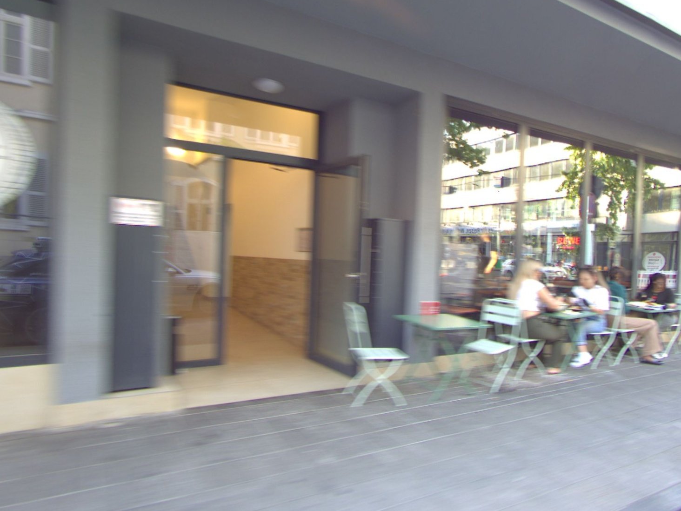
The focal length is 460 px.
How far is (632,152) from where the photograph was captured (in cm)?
747

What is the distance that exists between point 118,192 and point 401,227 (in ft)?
9.48

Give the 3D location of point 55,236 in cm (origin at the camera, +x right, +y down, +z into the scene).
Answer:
(-210, -14, 341)

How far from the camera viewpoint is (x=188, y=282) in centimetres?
1212

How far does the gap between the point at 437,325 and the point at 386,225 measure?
1.19 metres

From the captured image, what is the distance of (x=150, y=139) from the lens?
418cm

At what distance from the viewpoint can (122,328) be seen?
3.74 meters

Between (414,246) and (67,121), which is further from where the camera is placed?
(414,246)

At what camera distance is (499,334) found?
5.54 m

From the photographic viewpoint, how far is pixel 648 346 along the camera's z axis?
6.23 metres

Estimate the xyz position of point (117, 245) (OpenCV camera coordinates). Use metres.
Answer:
(-1.81, -0.08, 3.74)

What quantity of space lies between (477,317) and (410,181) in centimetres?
175

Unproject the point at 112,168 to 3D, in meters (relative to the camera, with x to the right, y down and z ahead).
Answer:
(-2.01, -0.74, 4.08)

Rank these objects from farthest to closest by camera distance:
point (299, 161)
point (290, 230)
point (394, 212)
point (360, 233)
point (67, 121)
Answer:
1. point (290, 230)
2. point (299, 161)
3. point (394, 212)
4. point (360, 233)
5. point (67, 121)

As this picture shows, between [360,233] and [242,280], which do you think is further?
[242,280]

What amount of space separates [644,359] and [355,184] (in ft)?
15.5

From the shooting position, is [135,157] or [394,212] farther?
[394,212]

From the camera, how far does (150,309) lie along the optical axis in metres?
3.92

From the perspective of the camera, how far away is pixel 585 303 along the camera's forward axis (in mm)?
5891

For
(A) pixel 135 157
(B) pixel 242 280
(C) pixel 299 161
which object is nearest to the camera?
(A) pixel 135 157

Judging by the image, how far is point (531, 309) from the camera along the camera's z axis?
18.2 ft

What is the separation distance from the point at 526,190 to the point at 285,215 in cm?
3882

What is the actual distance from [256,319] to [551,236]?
127ft
